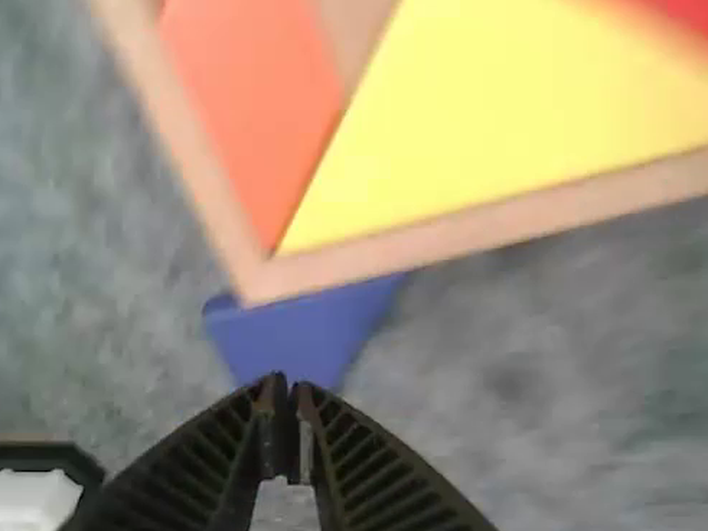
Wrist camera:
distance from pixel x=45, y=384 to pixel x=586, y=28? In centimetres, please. The distance from pixel x=45, y=384 to pixel x=586, y=28 is 15.0 cm.
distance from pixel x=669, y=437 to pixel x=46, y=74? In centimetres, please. The distance from pixel x=669, y=437 to pixel x=46, y=74 is 16.4 cm.
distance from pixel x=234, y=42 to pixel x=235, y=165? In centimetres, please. The distance from pixel x=234, y=42 to pixel x=235, y=165 is 2.2 cm.
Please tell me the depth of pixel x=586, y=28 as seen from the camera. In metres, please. Along the camera's viewing axis, pixel x=586, y=28 is 0.111 m out.
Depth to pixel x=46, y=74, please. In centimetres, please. The camera is separated from pixel x=46, y=74 by 12.7 cm.
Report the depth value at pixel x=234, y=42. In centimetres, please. Looking through the camera, pixel x=234, y=42 is about 11.5 cm away.
